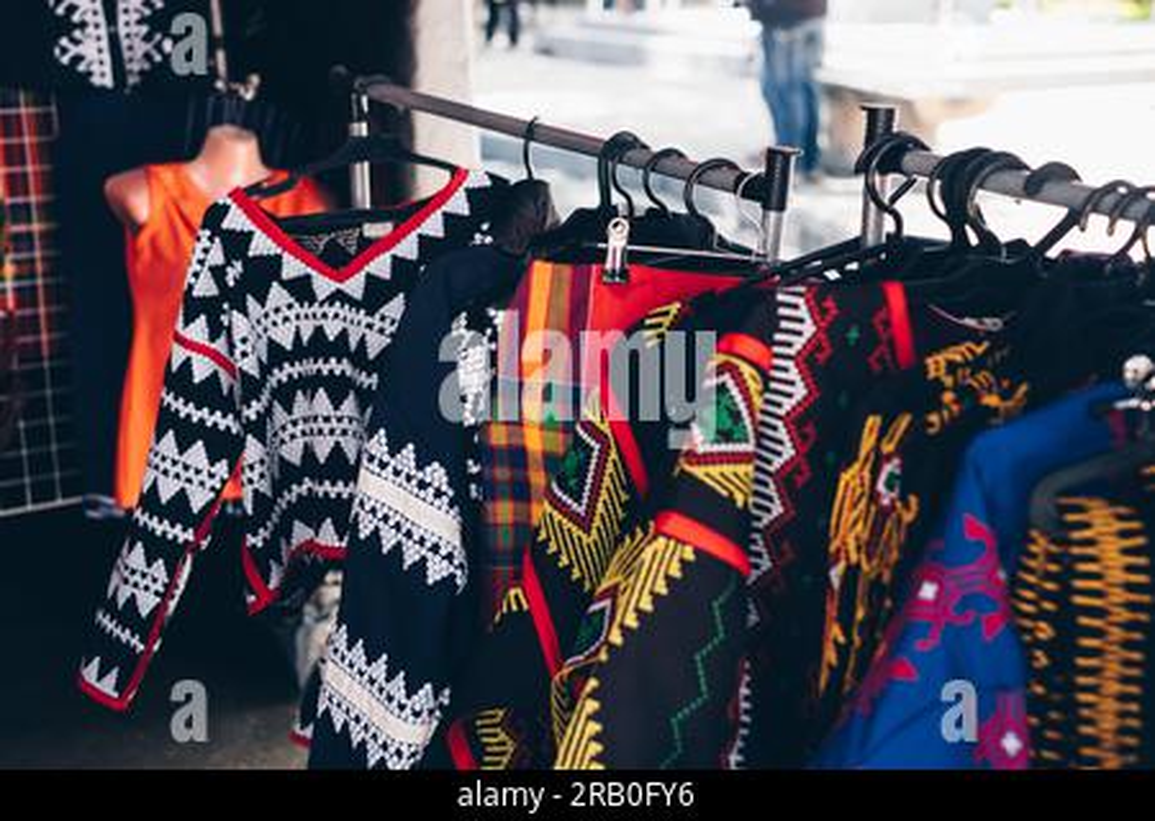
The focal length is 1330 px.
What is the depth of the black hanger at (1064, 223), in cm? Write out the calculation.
Endpoints: (1044, 163), (1044, 260)
Physical span ≈ 7.3 cm
Span in pixels = 260 - 163 = 97 px
Depth = focal length × physical span / span in pixels = 1330 × 7.3 / 97 = 100.1 cm
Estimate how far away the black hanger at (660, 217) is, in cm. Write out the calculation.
Endpoints: (671, 148), (671, 249)
Physical span ≈ 10.1 cm
Span in pixels = 249 - 148 = 101 px
Depth = focal length × physical span / span in pixels = 1330 × 10.1 / 101 = 133.0 cm
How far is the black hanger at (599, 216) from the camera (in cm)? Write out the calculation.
Endpoints: (638, 137), (556, 260)
Physical span ≈ 14.4 cm
Span in pixels = √((638 - 556)² + (260 - 137)²) = 148 px
Depth = focal length × physical span / span in pixels = 1330 × 14.4 / 148 = 129.4 cm
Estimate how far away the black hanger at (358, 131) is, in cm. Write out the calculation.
Endpoints: (248, 194), (459, 168)
Physical span ≈ 27.2 cm
Span in pixels = √((459 - 248)² + (194 - 168)²) = 213 px
Depth = focal length × physical span / span in pixels = 1330 × 27.2 / 213 = 169.8 cm
